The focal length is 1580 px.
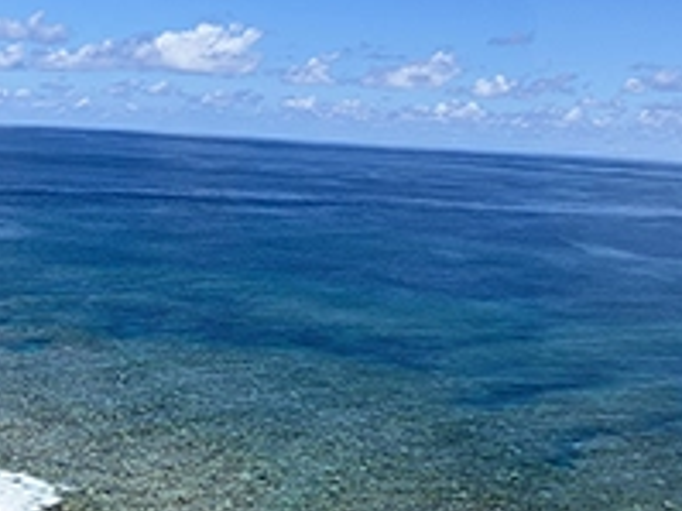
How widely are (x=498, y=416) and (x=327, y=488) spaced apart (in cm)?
1042

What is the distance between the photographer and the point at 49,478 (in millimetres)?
27352

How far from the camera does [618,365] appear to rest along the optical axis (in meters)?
50.7

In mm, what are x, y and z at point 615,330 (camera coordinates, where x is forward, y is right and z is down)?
(59870, 7559, 2340)

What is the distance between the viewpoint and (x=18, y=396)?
34.4m

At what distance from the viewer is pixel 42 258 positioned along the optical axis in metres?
67.7

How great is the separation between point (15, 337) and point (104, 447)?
13.1 metres

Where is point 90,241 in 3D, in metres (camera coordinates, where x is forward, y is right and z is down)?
(79.63, -11.85, -0.54)

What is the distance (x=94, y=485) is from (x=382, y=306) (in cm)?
3325

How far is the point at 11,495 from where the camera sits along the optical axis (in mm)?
25734

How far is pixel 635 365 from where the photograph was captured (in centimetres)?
5103

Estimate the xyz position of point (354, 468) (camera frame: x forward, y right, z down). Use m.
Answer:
(31.42, -0.08, 3.81)

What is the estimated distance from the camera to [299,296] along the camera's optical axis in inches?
2386

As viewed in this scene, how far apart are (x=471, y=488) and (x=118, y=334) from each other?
53.2 ft

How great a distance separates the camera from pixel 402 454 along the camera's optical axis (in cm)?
3340

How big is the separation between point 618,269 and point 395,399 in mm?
49348

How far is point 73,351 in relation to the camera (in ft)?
136
